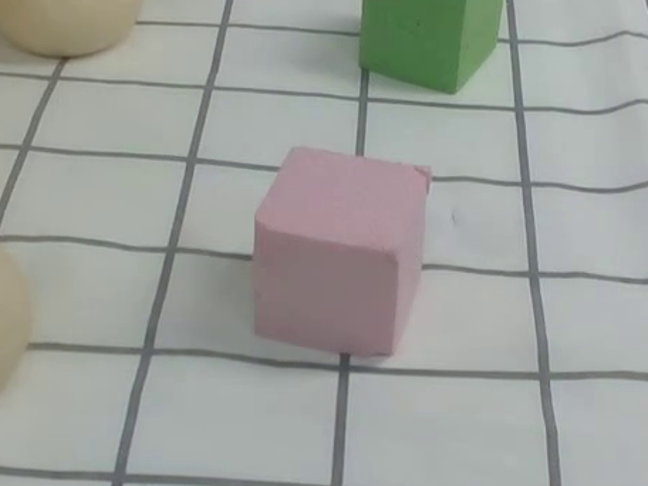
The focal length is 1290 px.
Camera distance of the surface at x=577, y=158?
around 0.385 m
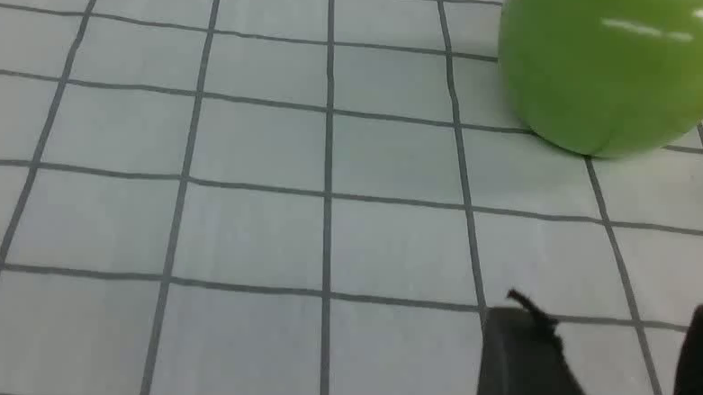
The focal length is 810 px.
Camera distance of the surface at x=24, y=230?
around 0.239 m
